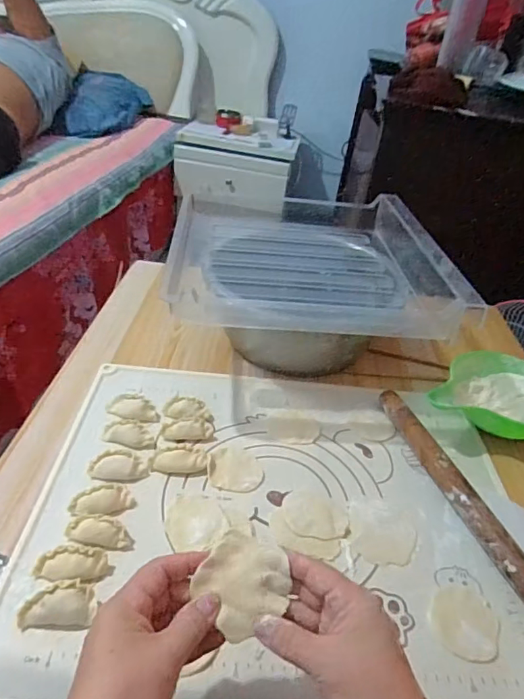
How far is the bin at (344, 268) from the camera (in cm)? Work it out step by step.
Endpoints: (165, 286), (486, 304)
Actual size ≈ 45.9 cm
Size in the image = sqrt((486 - 165)^2 + (304 - 286)^2) = 322 px
Focal length ≈ 490 px
Depth = focal length * actual size / size in the image = 490 * 45.9 / 322 = 69.8 cm
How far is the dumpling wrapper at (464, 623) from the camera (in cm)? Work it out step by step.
Endpoints: (465, 586), (465, 660)
Actual size ≈ 6.6 cm
Size in the image = 660 - 586 = 74 px
Depth = focal length * actual size / size in the image = 490 * 6.6 / 74 = 43.7 cm
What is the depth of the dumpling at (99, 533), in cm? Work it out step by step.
Endpoints: (66, 528), (134, 542)
Actual size ≈ 6.5 cm
Size in the image = sqrt((134 - 66)^2 + (542 - 528)^2) = 69 px
Depth = focal length * actual size / size in the image = 490 * 6.5 / 69 = 46.2 cm
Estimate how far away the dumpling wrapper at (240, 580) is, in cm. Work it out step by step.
Endpoints: (215, 626), (288, 563)
Actual size ≈ 6.6 cm
Size in the image = sqrt((288 - 215)^2 + (626 - 563)^2) = 96 px
Depth = focal length * actual size / size in the image = 490 * 6.6 / 96 = 33.7 cm
